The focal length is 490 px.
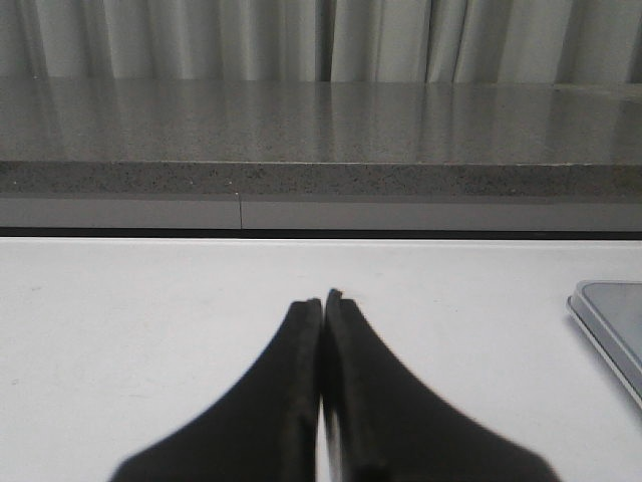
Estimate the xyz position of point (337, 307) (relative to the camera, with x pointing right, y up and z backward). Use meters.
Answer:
(0.004, -0.021, -0.114)

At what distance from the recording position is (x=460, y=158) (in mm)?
568

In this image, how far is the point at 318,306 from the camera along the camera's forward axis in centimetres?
12.0

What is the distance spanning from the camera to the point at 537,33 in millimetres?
1116

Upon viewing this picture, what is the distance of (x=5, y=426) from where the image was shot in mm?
326

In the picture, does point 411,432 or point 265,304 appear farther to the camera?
point 265,304

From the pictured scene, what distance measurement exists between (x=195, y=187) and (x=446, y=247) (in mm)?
298

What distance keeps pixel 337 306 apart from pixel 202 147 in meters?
0.52

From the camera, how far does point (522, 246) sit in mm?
575

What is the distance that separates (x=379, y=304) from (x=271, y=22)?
32.69 inches

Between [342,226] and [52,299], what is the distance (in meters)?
0.31

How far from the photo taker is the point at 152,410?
34.1 centimetres

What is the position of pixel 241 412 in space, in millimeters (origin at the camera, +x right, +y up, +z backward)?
(-12, -28, -71)

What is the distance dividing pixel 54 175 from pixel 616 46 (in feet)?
3.84

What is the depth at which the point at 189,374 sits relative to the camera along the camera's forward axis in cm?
37.5

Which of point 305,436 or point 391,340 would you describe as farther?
point 391,340

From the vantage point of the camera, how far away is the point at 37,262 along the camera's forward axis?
1.732 feet

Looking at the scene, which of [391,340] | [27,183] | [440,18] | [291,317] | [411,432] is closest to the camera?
[411,432]

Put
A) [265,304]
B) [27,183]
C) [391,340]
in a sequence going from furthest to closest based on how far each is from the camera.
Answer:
[27,183], [265,304], [391,340]

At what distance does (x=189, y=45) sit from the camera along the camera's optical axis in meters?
1.08

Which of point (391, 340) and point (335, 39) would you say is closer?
point (391, 340)

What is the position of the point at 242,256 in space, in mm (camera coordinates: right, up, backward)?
(-89, -42, -547)

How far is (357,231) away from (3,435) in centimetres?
39.5
